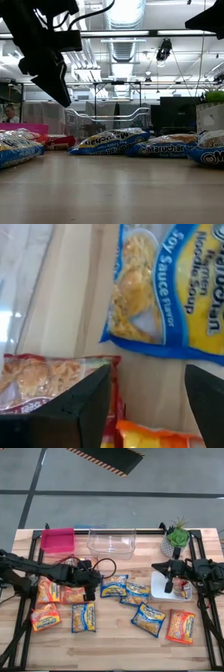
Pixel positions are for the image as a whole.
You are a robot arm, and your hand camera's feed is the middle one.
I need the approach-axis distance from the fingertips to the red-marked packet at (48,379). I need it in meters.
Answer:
about 0.071 m
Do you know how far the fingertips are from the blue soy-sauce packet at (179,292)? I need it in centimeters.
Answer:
about 8.5 cm
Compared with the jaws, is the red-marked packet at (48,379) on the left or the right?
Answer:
left
